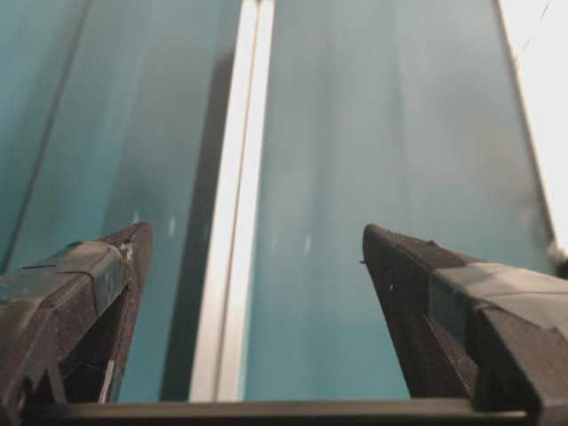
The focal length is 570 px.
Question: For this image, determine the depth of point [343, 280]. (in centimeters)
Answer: 47.5 cm

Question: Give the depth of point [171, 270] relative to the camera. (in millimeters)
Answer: 464 mm

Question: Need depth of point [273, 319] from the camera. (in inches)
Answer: 17.6 in

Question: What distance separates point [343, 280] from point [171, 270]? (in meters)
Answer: 0.144 m

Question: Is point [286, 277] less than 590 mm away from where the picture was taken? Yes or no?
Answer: yes

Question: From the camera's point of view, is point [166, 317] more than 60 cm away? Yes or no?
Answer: no

